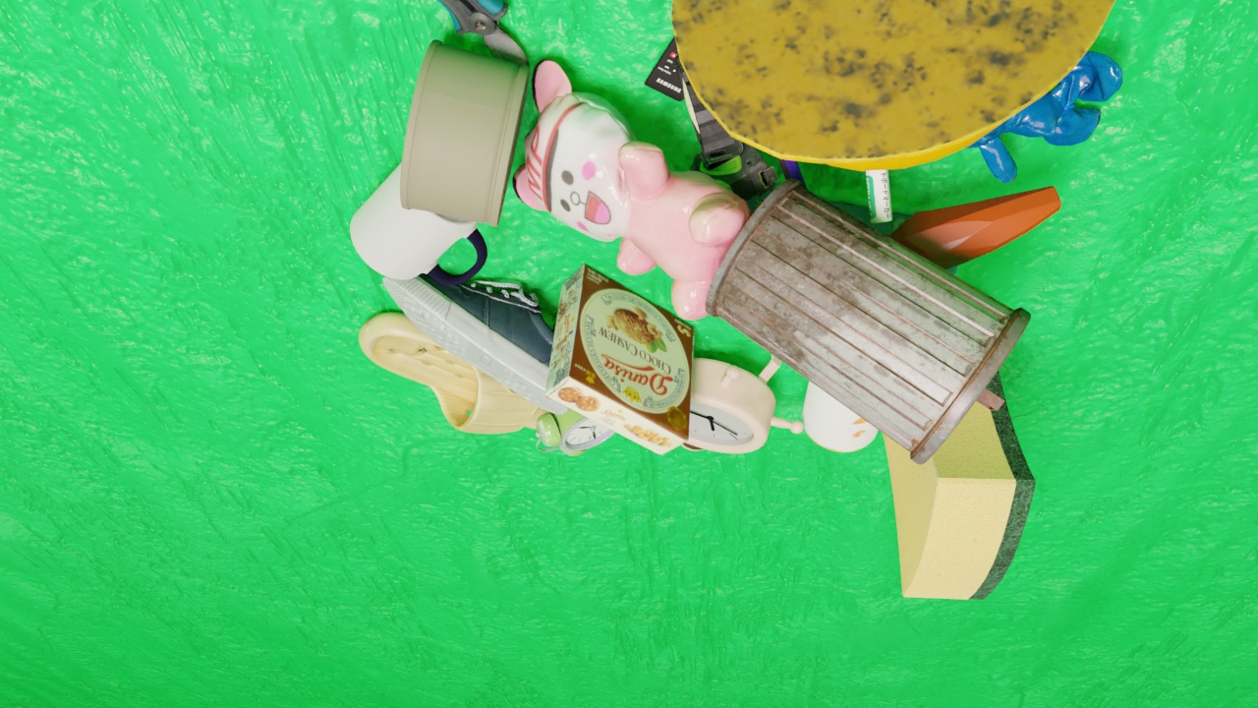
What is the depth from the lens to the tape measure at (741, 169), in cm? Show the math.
Opposite edges: (699, 152), (769, 192)
Real span parallel to the image plane ≈ 6.5 cm
Span in pixels = √((769 - 699)² + (192 - 152)²) = 81 px
Focal length ≈ 900 px
Depth = focal length × real span / span in pixels = 900 × 6.5 / 81 = 72.2 cm
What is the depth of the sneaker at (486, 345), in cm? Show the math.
Opposite edges: (394, 301), (566, 408)
Real span parallel to the image plane ≈ 20.2 cm
Span in pixels = √((566 - 394)² + (408 - 301)²) = 203 px
Depth = focal length × real span / span in pixels = 900 × 20.2 / 203 = 89.6 cm
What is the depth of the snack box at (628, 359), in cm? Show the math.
Opposite edges: (583, 266), (665, 453)
Real span parallel to the image plane ≈ 19.9 cm
Span in pixels = √((665 - 583)² + (453 - 266)²) = 204 px
Depth = focal length × real span / span in pixels = 900 × 19.9 / 204 = 87.8 cm
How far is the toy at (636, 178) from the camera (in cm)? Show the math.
Opposite edges: (534, 72), (744, 226)
Real span parallel to the image plane ≈ 20.6 cm
Span in pixels = √((744 - 534)² + (226 - 72)²) = 260 px
Depth = focal length × real span / span in pixels = 900 × 20.6 / 260 = 71.3 cm
